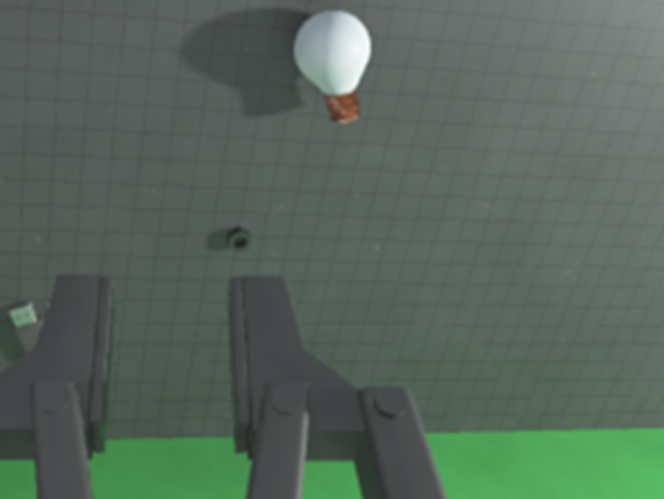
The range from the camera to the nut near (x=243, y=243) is 0.484 meters.
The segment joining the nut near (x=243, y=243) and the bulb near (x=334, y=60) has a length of 0.130 meters.
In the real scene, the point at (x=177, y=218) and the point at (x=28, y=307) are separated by 0.101 meters, point to point.
